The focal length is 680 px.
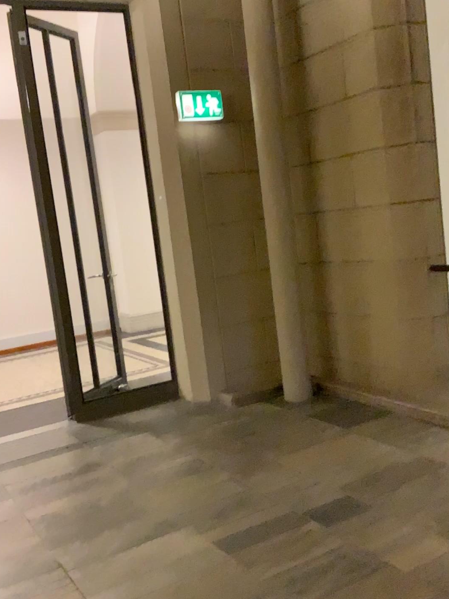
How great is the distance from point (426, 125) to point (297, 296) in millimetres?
1490

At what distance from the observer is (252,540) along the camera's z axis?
299cm

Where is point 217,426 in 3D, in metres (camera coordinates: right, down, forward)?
(-0.05, 0.87, 4.66)

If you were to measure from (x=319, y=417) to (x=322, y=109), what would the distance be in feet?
7.20

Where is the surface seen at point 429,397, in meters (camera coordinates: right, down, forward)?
(1.36, 0.65, 4.50)

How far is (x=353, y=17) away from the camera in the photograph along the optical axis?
180 inches

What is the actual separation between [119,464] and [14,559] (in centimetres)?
109

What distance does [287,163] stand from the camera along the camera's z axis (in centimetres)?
486

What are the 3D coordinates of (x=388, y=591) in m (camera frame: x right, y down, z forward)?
(0.60, 1.06, 2.49)

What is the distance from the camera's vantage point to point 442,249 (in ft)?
15.4

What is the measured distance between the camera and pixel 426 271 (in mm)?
4660

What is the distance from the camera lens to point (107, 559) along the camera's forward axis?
2961 mm

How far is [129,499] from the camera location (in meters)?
3.56

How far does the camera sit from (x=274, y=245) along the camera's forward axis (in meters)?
4.91

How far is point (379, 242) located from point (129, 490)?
245cm

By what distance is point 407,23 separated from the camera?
4496 mm

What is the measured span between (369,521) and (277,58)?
3.25m
